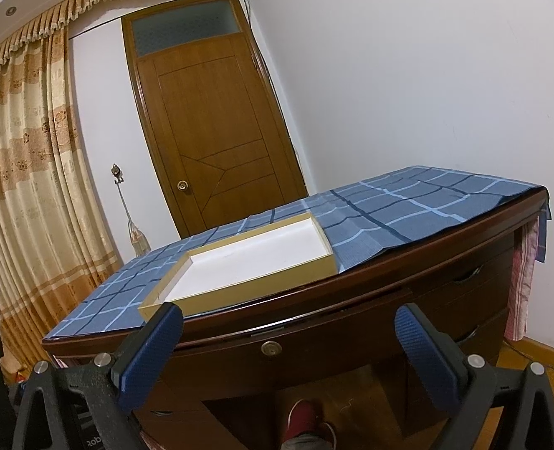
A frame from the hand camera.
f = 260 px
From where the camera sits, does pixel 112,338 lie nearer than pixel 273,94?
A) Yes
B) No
A
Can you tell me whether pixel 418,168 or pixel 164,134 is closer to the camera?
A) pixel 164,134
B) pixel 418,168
B
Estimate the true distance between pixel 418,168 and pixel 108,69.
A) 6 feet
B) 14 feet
A
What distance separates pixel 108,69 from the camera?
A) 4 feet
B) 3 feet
A
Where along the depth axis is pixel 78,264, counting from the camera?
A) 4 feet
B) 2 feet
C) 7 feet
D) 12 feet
A
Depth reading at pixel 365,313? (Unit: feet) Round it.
1 foot
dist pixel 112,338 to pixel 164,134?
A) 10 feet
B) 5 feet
B
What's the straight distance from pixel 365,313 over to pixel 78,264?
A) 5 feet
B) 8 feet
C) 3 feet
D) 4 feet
A
